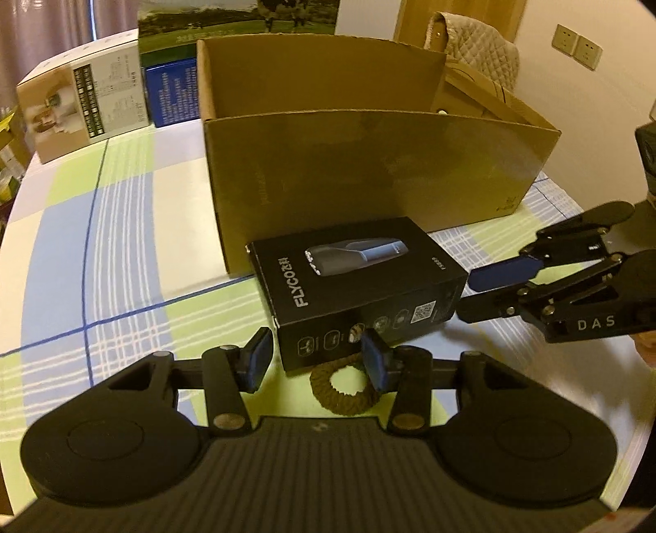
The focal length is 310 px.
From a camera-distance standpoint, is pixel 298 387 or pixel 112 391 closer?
pixel 112 391

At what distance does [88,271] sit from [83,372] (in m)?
0.092

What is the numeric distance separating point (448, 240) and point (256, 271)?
19.7 centimetres

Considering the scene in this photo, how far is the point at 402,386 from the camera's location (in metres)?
0.078

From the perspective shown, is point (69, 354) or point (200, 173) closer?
point (69, 354)

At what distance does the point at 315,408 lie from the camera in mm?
175

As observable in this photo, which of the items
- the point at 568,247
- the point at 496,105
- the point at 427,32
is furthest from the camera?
the point at 427,32

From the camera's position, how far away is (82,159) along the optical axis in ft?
0.979

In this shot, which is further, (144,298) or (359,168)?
(144,298)

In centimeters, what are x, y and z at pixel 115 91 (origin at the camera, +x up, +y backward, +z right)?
(22.0, -28.6, -26.6)

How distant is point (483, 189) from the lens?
10.02 inches

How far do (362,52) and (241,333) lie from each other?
1.108 feet

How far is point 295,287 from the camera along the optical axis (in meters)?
0.169

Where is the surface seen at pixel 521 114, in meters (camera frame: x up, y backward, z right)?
(0.167, -0.266, 0.230)

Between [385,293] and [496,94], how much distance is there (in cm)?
30.8

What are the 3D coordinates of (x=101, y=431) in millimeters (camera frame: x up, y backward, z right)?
(-37, -46, -48)

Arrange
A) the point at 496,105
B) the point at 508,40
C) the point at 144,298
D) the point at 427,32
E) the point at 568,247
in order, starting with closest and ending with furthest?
the point at 568,247
the point at 144,298
the point at 496,105
the point at 427,32
the point at 508,40

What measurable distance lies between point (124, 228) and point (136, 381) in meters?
0.219

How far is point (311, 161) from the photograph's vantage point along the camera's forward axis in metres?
0.167

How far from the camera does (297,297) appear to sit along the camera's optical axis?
163 mm

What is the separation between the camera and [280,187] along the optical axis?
0.575 ft

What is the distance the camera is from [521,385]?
68mm

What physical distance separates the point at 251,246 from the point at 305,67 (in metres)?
0.242
